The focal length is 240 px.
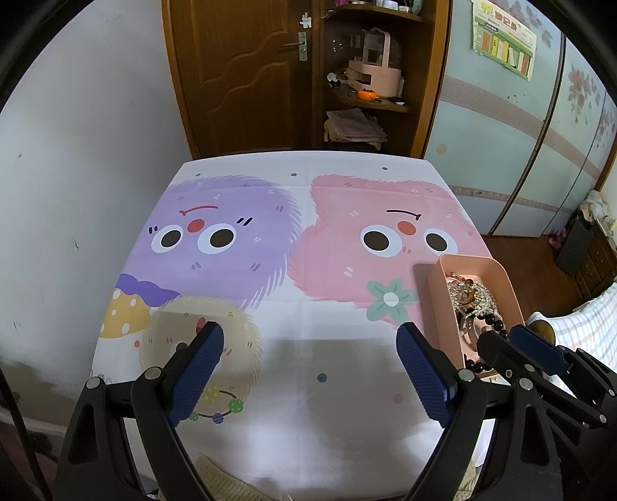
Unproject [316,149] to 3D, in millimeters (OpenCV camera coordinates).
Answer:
(65, -746, 1460)

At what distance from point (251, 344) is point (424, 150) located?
98.3 cm

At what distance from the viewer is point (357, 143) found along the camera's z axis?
42.64 inches

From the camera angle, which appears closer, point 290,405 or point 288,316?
point 290,405

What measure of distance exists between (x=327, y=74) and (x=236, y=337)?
4.196 feet

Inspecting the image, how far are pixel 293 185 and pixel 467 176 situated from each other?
991 mm

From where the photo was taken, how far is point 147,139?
0.885m

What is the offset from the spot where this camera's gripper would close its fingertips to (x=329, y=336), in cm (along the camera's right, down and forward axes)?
(2.7, 5.2, 13.5)

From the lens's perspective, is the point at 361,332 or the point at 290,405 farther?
the point at 361,332

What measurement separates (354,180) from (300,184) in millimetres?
111

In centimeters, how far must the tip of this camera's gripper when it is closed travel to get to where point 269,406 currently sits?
14.9

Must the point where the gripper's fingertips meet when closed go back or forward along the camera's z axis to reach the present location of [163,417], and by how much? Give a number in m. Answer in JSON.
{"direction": "back", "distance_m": 0.080}

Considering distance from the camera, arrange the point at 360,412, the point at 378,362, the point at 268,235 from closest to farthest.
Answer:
the point at 360,412, the point at 378,362, the point at 268,235

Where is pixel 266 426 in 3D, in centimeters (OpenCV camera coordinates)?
(-4.2, 17.0, 20.0)

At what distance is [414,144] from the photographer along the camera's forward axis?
802 millimetres

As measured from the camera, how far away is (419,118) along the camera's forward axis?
2.314 feet

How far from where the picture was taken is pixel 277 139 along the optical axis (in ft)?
4.627

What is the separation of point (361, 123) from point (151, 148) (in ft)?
3.672

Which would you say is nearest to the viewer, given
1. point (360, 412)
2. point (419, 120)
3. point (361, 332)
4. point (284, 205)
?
point (360, 412)

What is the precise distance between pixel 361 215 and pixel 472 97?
2.733ft

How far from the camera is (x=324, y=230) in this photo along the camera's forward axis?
37.0cm

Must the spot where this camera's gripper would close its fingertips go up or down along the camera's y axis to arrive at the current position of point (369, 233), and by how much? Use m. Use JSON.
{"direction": "up", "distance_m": 0.080}

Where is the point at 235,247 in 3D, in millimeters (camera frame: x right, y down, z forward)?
(-109, -21, 348)

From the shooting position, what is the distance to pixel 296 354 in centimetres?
25.2

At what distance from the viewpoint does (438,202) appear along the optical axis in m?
0.429

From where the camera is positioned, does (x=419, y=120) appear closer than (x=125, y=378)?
No

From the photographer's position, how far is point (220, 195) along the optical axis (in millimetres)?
432
